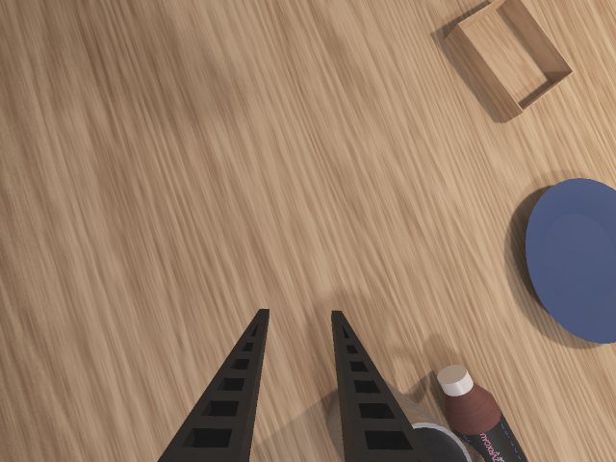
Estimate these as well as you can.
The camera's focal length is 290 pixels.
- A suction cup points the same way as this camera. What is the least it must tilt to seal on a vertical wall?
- Approximately 76 deg.
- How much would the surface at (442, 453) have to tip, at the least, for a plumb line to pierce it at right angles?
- Approximately 90 deg.
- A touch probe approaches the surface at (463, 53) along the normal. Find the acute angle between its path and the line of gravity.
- Approximately 90 deg.
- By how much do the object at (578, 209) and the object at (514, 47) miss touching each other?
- Approximately 0.10 metres.
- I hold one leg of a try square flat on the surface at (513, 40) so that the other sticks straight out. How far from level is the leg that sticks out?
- Approximately 90 deg.
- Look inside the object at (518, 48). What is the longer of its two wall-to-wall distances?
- Approximately 0.13 metres.
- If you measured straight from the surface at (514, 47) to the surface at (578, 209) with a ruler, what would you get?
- Approximately 0.24 metres.
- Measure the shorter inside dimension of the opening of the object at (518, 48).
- Approximately 0.11 metres.
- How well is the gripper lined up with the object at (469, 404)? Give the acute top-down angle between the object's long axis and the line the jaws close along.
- Approximately 60 deg.
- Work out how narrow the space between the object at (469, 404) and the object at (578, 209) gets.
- Approximately 0.12 metres.
